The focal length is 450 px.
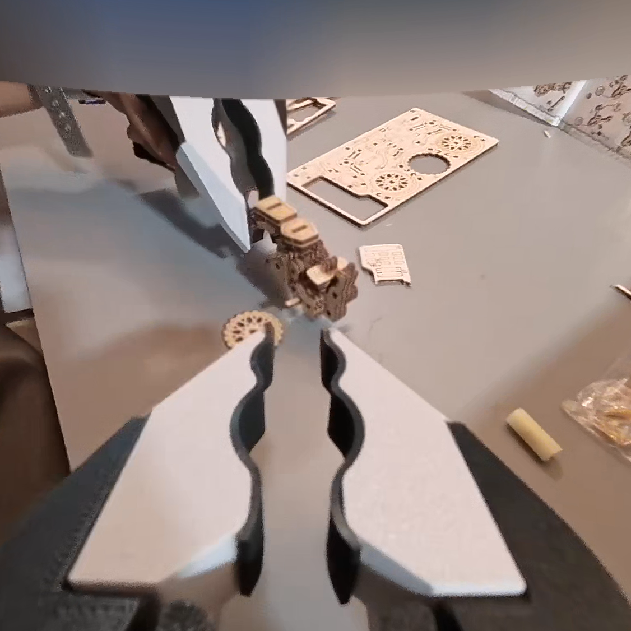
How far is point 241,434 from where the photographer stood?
9.2 centimetres

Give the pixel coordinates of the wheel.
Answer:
[250, 329]

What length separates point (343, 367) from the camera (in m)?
0.111

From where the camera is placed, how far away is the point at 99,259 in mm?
309

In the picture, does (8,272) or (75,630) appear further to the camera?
(8,272)

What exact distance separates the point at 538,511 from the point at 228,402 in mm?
62

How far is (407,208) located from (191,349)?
19.1cm

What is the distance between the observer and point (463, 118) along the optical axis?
1.444ft

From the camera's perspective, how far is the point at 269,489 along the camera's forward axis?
0.196 m

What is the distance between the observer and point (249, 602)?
0.164 meters

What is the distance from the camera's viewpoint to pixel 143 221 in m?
0.340

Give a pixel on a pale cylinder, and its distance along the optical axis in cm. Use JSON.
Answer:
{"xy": [532, 434], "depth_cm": 20.7}

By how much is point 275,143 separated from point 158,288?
0.114 meters

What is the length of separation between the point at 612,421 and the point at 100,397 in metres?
0.257

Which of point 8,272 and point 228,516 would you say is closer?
point 228,516

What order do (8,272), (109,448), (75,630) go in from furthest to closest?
(8,272)
(109,448)
(75,630)

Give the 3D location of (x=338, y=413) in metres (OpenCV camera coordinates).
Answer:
(0.005, 0.023, 0.103)

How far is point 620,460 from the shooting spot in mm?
206

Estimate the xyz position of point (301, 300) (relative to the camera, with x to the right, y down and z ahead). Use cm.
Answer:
(-0.9, -0.7, 24.3)
